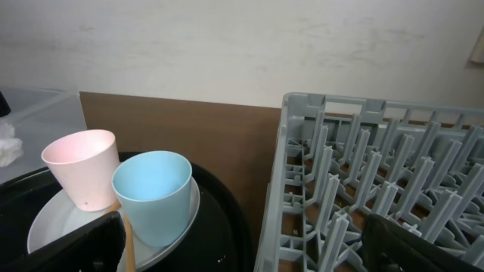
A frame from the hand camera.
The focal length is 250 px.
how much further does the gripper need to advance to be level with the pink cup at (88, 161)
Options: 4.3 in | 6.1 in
6.1 in
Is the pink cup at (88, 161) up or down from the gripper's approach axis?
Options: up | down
down
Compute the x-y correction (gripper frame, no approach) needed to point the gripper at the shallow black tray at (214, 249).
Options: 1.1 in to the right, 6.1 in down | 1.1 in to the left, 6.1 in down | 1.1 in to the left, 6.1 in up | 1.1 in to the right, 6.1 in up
1.1 in to the left, 6.1 in down
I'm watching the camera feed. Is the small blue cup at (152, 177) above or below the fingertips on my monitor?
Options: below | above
above
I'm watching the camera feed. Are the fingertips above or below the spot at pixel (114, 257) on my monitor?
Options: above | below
above
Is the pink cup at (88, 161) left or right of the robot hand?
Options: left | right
left
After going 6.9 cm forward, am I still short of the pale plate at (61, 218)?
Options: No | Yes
Yes
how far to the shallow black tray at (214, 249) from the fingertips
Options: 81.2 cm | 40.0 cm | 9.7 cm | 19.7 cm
19.7 cm
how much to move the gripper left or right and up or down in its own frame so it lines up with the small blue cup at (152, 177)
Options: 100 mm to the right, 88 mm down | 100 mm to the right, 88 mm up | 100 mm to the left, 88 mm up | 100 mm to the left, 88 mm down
100 mm to the left, 88 mm down
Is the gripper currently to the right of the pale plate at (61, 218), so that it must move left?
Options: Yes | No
Yes
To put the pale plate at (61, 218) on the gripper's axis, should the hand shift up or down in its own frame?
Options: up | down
down
